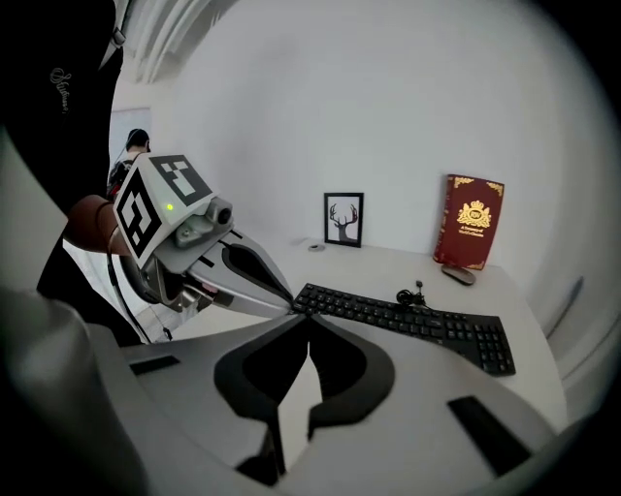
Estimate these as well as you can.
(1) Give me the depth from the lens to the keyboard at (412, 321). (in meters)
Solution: 0.212 meters
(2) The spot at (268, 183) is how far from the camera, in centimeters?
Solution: 68.1 centimeters
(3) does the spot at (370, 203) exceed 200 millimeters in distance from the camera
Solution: yes
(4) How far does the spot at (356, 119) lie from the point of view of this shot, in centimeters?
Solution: 38.1 centimeters
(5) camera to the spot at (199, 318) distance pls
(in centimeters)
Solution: 28.0 centimeters
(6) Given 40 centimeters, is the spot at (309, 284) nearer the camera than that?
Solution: yes
